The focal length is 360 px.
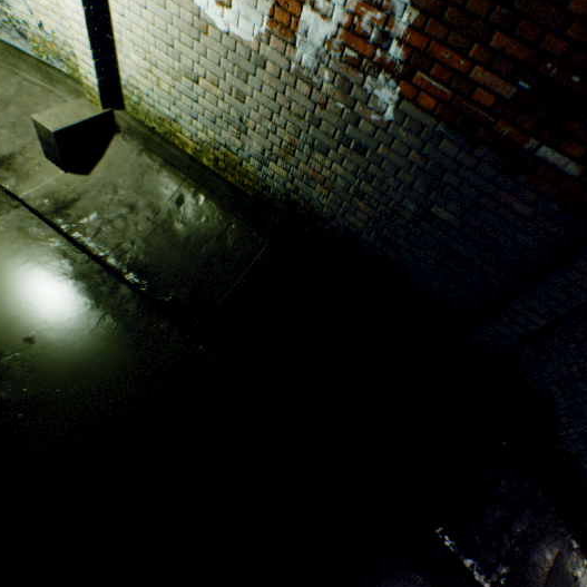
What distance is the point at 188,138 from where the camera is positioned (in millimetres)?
4091

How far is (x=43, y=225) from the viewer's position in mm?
4015

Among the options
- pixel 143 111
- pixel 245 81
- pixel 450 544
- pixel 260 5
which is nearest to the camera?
pixel 260 5

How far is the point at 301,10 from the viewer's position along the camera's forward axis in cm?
264

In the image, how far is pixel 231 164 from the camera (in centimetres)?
398

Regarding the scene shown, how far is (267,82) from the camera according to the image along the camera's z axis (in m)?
3.14

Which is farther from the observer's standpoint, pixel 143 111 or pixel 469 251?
pixel 143 111

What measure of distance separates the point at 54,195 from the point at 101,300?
1.48 m

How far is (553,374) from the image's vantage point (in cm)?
336

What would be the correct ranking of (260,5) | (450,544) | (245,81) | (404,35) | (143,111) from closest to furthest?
(404,35)
(260,5)
(245,81)
(450,544)
(143,111)

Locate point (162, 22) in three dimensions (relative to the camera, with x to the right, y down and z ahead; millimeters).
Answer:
(-1208, -2472, 3357)

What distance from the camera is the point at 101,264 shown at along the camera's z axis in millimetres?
3883

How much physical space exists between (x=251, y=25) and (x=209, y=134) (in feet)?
3.91

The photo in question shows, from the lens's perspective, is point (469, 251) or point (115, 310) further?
point (115, 310)

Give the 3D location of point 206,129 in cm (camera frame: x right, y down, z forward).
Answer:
(-93, -174, 386)

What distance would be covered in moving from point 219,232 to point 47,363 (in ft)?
7.11

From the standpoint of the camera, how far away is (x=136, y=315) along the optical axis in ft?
12.1

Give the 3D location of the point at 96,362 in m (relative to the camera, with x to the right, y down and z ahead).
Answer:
(-1.87, 0.66, 3.32)

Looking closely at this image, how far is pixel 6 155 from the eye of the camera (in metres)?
4.26

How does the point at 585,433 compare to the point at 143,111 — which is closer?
the point at 585,433

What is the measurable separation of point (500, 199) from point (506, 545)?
3870 millimetres

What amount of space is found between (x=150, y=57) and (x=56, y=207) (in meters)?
1.92

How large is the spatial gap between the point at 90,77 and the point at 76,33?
39cm
